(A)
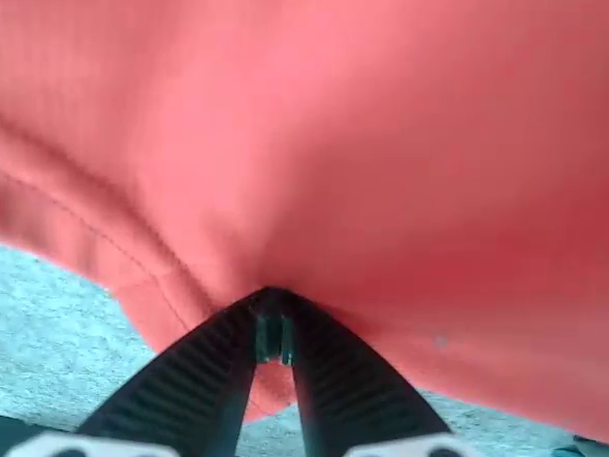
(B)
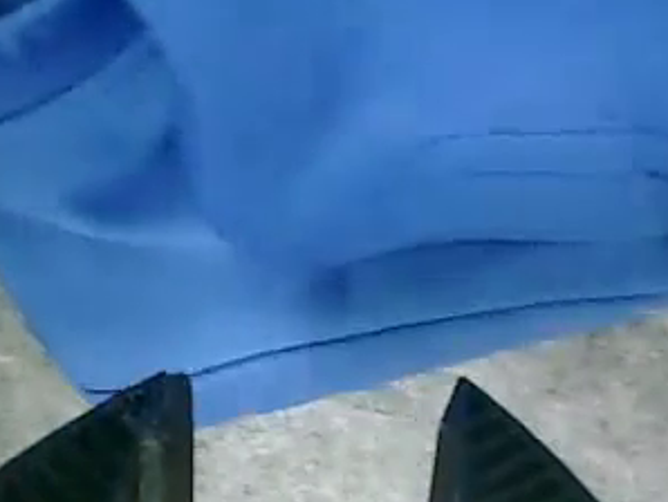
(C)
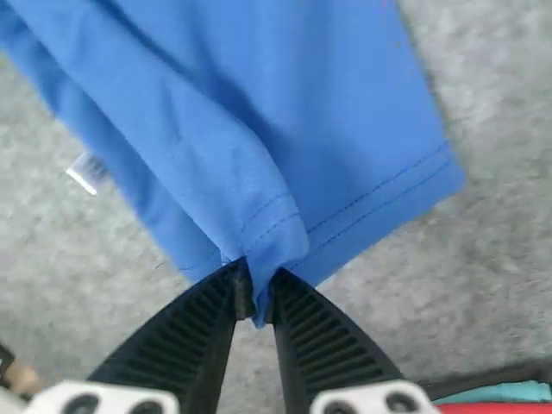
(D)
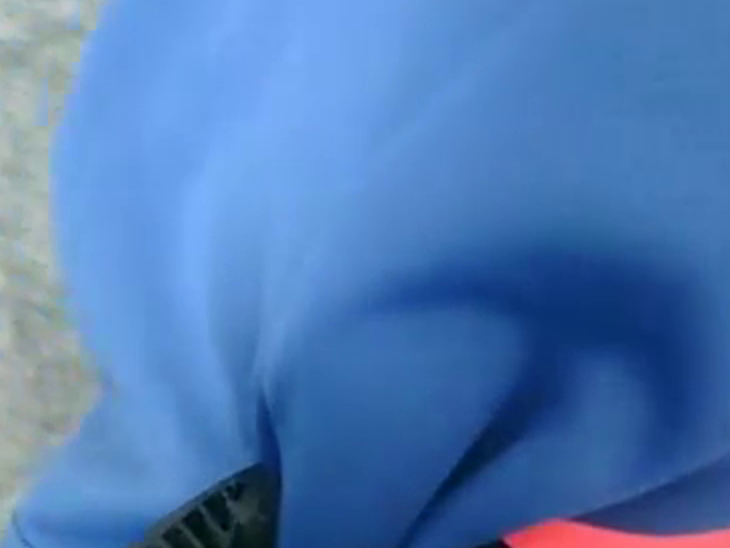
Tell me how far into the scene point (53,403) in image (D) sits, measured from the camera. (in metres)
0.261

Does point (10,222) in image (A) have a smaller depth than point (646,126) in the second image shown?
yes

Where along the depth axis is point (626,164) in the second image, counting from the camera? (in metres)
0.153

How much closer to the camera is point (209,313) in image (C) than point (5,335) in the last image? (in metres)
0.155

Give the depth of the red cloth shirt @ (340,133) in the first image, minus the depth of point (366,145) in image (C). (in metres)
-0.066

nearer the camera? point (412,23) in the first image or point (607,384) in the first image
point (412,23) in the first image

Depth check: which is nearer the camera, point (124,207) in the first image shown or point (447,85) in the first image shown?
point (447,85) in the first image shown

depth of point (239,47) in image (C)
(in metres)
0.146

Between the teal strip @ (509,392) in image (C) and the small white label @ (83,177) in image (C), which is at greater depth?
teal strip

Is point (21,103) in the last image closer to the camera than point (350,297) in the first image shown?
no

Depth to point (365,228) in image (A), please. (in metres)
0.109

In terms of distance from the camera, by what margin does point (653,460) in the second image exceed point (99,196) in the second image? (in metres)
0.042

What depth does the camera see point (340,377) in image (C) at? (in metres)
0.083

